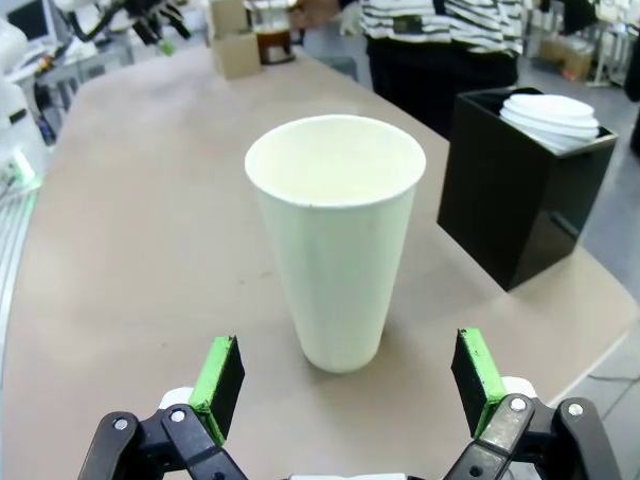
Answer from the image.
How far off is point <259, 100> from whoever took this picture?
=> 0.663 m
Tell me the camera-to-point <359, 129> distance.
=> 0.214 m
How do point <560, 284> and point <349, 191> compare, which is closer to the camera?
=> point <349, 191>
